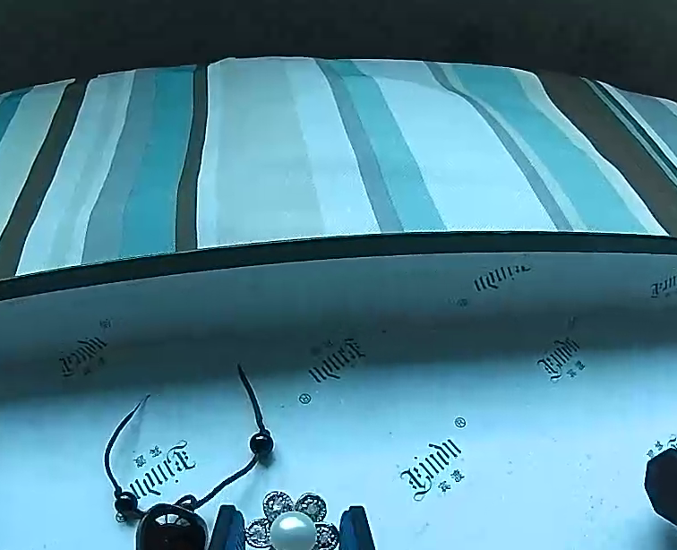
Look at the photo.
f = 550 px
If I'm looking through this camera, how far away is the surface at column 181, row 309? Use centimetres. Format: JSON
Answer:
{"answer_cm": 14.9}
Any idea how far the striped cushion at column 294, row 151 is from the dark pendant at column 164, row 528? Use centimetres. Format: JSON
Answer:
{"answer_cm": 17.5}
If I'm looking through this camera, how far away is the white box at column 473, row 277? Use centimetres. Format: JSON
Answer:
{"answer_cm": 15.9}
